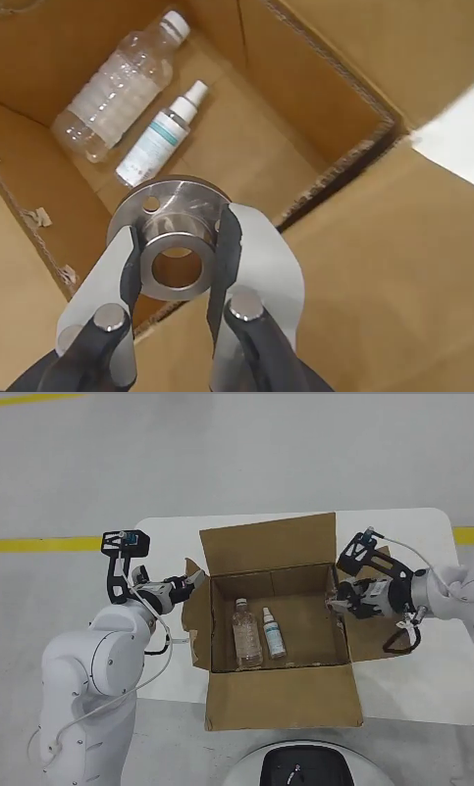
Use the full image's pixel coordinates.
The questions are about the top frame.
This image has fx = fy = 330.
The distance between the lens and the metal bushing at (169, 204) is 125 mm.
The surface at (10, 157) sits 279 mm from the camera.
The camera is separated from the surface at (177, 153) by 384 mm.
